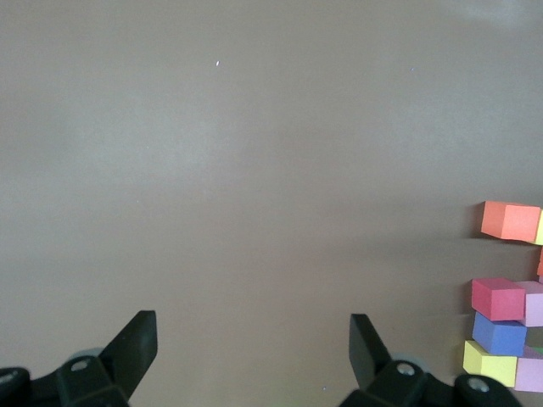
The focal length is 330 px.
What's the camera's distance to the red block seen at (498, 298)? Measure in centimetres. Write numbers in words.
fifty-nine centimetres

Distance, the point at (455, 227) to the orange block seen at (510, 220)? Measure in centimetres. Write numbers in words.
nine centimetres

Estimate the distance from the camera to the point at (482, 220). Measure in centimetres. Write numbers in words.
sixty-four centimetres

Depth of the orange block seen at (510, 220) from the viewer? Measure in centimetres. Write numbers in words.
fifty-seven centimetres

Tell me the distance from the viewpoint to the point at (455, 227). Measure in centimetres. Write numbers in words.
sixty-four centimetres

